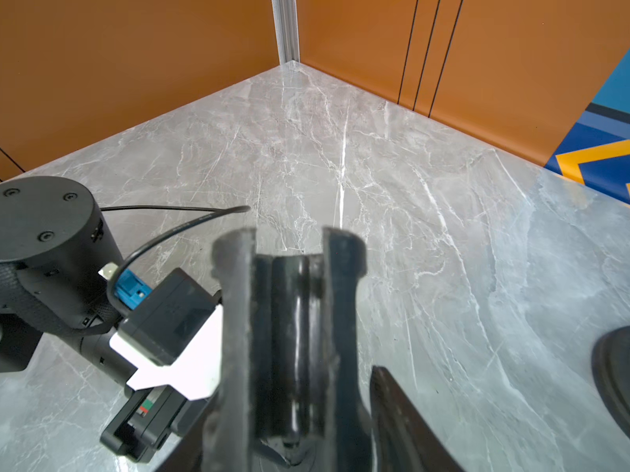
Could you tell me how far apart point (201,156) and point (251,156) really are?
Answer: approx. 8.7 cm
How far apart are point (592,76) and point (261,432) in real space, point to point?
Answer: approx. 50.0 cm
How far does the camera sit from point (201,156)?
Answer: approx. 44.4 cm
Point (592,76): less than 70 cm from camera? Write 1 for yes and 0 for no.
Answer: 1
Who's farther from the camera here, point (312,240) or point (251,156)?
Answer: point (251,156)
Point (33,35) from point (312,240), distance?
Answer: approx. 53.0 cm
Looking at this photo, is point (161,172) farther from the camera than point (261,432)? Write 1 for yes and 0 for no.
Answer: 1
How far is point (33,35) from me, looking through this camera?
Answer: approx. 39.6 cm
